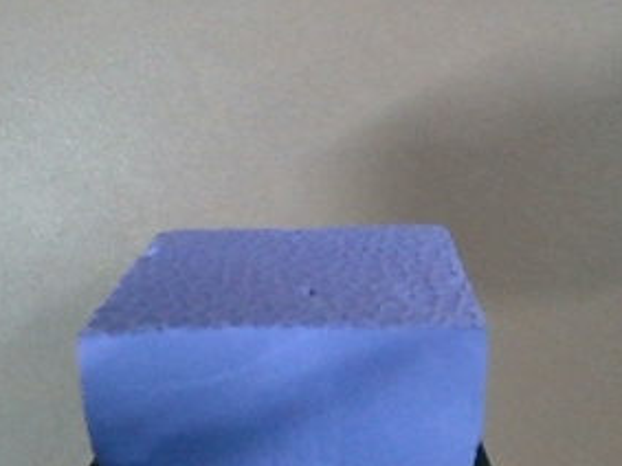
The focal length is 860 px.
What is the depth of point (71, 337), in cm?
27.0
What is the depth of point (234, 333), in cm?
12.3
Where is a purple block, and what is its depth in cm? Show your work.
Position in the image: (284, 383)
Opposite edges: (100, 459), (473, 451)
Span in pixels = sqrt((473 - 100)^2 + (459 - 451)^2) = 373 px
Physical span ≈ 5.7 cm
Distance from the camera = focal length * physical span / span in pixels = 860 * 5.7 / 373 = 13.1 cm
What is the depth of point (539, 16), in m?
0.25
